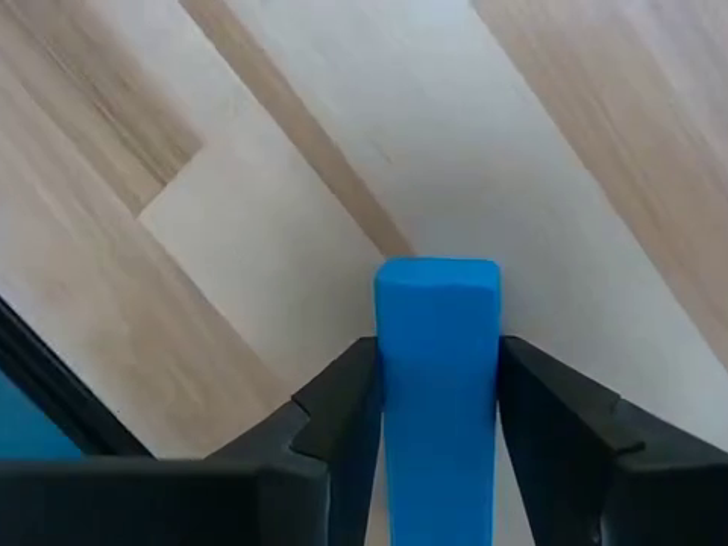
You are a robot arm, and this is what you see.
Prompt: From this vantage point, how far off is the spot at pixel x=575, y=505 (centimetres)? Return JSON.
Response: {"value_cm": 6.8}

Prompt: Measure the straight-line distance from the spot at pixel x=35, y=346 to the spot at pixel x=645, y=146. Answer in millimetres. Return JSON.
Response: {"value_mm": 158}

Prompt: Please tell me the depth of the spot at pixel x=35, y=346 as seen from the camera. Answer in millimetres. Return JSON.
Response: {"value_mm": 141}

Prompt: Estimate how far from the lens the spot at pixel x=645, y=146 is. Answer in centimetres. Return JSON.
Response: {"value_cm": 8.5}

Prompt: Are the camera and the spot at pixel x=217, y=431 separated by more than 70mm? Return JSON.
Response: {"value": true}

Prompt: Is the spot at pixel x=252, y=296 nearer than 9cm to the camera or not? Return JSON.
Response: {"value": false}

